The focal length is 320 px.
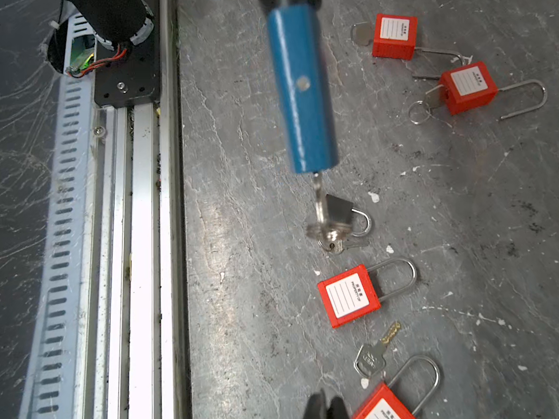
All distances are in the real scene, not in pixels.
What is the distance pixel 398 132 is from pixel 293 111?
281 millimetres

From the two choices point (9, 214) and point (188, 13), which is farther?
point (188, 13)

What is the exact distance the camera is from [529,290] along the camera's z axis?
25.2 centimetres

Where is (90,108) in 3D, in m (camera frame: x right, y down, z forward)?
(-0.208, -0.105, 0.402)

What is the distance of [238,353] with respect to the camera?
285mm

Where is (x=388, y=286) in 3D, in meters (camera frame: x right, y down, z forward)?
(0.100, 0.066, 0.277)

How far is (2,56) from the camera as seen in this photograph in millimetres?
454

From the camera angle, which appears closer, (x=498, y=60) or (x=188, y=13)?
(x=498, y=60)

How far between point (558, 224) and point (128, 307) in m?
0.42

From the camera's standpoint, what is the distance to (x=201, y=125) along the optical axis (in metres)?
0.37

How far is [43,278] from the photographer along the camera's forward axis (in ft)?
1.12

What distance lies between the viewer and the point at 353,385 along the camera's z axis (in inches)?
10.13

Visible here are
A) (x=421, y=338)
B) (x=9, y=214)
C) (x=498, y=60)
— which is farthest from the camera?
(x=9, y=214)

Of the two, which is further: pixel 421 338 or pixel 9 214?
pixel 9 214

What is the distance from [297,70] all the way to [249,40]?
0.36 m

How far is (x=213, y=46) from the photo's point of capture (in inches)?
16.04

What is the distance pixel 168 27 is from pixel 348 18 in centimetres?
21.8

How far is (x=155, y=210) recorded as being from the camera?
35.2cm

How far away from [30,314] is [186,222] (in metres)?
0.16

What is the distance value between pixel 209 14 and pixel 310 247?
1.011 ft

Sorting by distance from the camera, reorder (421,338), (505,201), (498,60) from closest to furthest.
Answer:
(421,338), (505,201), (498,60)

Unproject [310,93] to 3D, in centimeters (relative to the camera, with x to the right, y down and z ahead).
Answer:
(0.8, -2.6, 7.7)

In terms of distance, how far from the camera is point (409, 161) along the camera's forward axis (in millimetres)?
313
